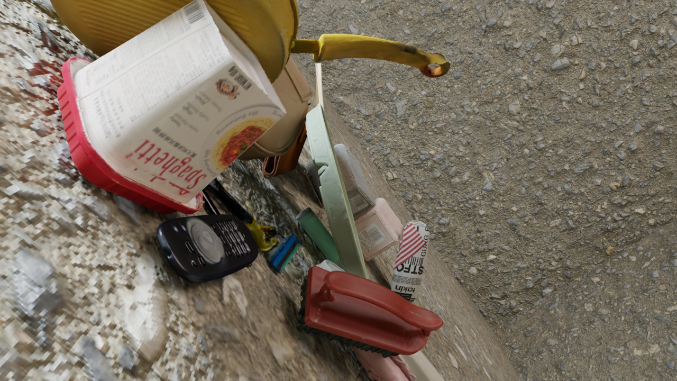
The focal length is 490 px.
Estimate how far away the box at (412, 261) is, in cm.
94.8
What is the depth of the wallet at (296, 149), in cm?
73.0
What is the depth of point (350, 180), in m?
0.892
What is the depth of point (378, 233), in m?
0.910
